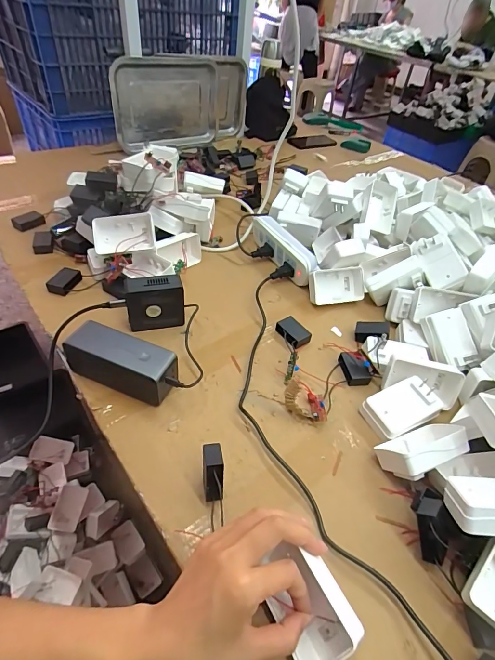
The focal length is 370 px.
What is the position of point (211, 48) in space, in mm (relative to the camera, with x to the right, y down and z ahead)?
(-118, -923, 1213)

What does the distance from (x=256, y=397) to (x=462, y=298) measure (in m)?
0.337

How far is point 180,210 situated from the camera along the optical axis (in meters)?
0.602

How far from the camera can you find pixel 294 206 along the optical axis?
0.734m

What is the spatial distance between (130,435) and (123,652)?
196mm

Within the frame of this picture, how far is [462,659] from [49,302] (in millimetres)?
619

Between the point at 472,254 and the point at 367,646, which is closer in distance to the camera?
the point at 367,646

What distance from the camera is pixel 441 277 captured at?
55.6 cm

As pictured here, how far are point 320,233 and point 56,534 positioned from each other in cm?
81.6

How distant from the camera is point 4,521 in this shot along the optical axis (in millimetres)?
763

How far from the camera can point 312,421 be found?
0.446 m

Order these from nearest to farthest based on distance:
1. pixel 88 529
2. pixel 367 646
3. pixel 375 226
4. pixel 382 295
pixel 367 646 < pixel 382 295 < pixel 375 226 < pixel 88 529

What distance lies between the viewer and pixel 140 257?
1.916 ft

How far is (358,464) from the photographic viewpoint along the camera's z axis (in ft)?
1.360

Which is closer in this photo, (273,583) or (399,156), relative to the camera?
(273,583)

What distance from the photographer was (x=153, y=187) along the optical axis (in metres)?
0.602

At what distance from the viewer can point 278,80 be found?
3.400 feet

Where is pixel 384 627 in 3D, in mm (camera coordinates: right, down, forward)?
(115, 251, 311)

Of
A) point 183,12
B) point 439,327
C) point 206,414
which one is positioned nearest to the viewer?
point 206,414

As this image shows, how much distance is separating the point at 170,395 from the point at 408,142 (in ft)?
8.854

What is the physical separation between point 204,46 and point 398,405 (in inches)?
51.78

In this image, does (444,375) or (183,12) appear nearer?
(444,375)

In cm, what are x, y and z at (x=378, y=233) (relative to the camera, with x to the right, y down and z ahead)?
(23.6, -17.4, 66.5)
